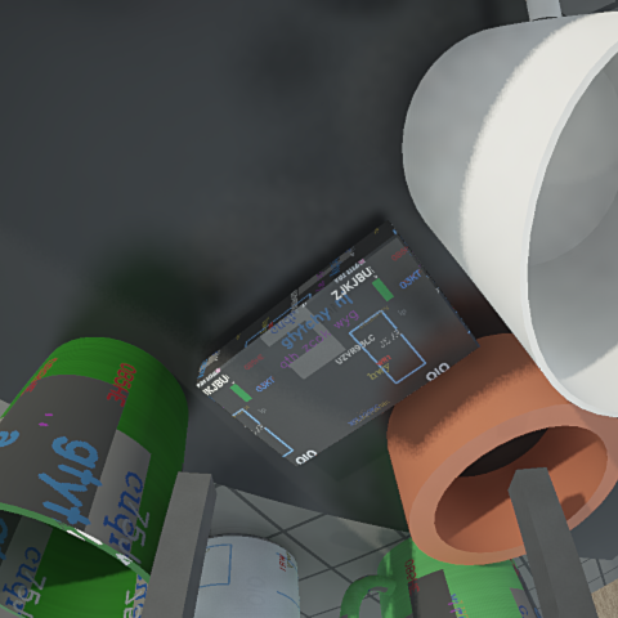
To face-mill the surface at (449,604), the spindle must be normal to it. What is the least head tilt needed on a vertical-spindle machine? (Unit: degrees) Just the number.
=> 87
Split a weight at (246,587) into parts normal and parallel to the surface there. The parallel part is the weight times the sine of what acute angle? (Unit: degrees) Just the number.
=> 90
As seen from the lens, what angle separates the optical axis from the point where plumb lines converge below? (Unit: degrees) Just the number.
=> 28
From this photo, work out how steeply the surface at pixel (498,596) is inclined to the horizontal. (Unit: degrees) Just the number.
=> 87
